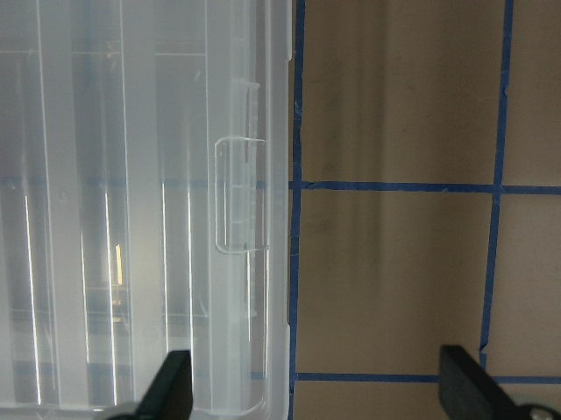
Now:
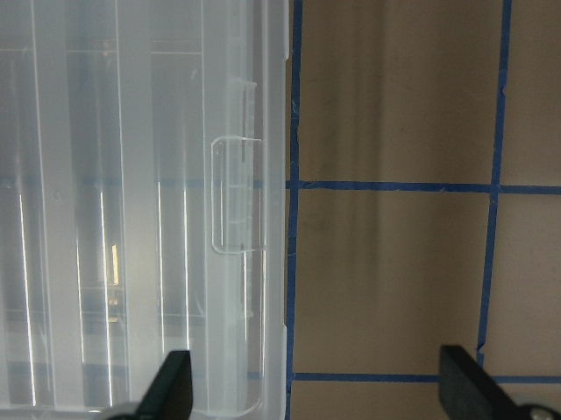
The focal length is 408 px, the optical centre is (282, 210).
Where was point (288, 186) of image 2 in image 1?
[291, 187]
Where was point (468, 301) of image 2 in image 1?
[470, 301]
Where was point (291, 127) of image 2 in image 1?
[294, 128]
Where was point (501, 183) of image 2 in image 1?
[504, 183]
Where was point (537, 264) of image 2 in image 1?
[540, 264]
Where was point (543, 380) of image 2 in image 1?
[546, 380]
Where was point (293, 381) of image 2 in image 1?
[295, 381]
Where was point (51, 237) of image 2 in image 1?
[56, 237]
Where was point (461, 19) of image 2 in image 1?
[463, 20]
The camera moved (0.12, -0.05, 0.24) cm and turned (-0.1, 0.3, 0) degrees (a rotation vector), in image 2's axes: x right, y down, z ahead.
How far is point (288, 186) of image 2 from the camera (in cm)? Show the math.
Same point in image 1: (291, 187)
Lens distortion: small
Corrected for the turn = (291, 187) rotated by (0.1, -0.3, 0) degrees = (289, 186)
Parallax in x = 289 − 288 = 1 px, too small to triangulate
Depth by eye ≈ 47.4 cm
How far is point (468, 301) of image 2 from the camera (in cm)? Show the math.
Same point in image 1: (470, 301)
Lens distortion: small
Corrected for the turn = (470, 301) rotated by (0.1, -0.3, 0) degrees = (467, 300)
Parallax in x = 467 − 468 = -1 px, too small to triangulate
Depth by eye ≈ 49.2 cm
